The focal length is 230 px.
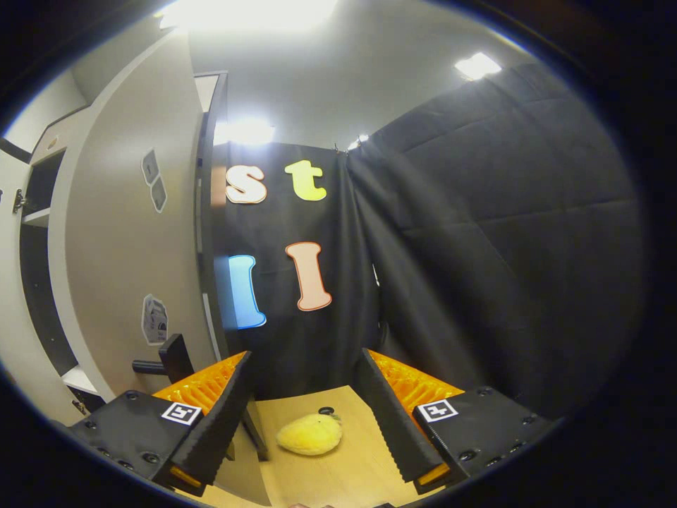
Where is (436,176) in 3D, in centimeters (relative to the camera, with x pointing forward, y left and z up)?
(74.1, -37.7, 32.3)

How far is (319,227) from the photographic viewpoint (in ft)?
3.27

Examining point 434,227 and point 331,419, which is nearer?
point 331,419

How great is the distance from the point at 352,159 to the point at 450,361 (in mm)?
1184

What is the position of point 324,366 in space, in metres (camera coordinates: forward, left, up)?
(0.828, 0.044, -0.529)

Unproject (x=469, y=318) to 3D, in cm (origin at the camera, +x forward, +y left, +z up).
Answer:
(61.5, -43.3, -22.8)

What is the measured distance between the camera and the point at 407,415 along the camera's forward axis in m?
0.07

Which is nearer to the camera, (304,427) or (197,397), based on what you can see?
(197,397)

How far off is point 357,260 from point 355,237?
12.8 centimetres

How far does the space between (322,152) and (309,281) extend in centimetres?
83.3

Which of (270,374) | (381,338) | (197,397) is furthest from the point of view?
(381,338)

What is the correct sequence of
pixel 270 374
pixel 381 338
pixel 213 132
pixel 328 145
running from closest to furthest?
pixel 213 132 < pixel 270 374 < pixel 381 338 < pixel 328 145

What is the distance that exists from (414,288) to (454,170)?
1.688 ft

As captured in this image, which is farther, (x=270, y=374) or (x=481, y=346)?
(x=270, y=374)

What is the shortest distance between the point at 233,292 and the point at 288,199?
1.694ft

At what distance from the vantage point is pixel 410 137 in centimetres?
83.0

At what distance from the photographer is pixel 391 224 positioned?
0.95 m

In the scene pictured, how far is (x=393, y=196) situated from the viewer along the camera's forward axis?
930 millimetres

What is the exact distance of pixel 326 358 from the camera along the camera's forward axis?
33.13 inches

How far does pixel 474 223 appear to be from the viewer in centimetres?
62.4

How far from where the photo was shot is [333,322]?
898mm

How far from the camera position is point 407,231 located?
0.86m

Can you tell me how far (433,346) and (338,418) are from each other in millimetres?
432
